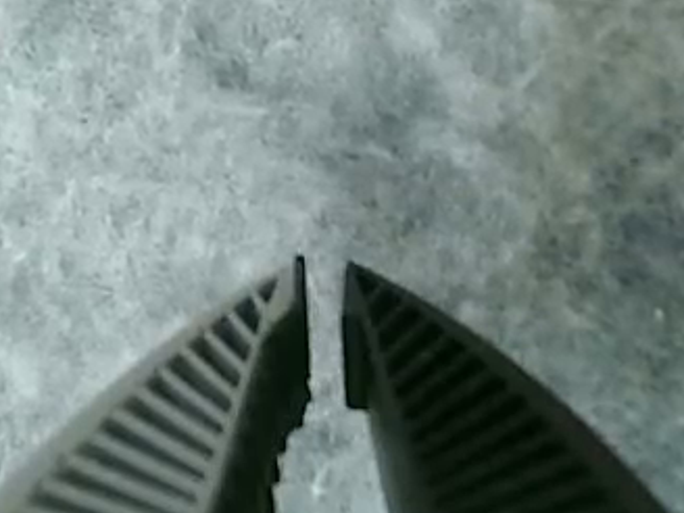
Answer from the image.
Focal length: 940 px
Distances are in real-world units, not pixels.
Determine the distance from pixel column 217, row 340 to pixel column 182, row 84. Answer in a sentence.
Pixel column 217, row 340 and pixel column 182, row 84 are 2.5 inches apart.

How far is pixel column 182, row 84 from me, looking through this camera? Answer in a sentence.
The distance between the lens and pixel column 182, row 84 is 6.4 inches.

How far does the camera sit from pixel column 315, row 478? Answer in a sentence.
Looking through the camera, pixel column 315, row 478 is about 6.0 inches away.

